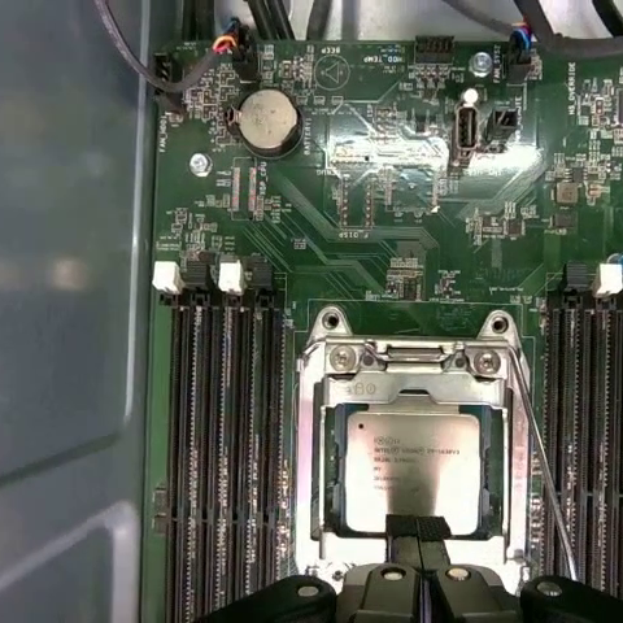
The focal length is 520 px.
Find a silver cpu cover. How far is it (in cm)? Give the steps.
Position in the image: (413, 422)
Opposite edges: (298, 446), (529, 450)
Size in pixels = sqrt((529 - 298)**2 + (450 - 446)**2) = 231 px
Real size ~ 7.6 cm
Depth = focal length * real size / size in pixels = 520 * 7.6 / 231 = 17.1 cm
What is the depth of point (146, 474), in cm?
17.2
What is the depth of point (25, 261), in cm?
12.0
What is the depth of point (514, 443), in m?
0.167
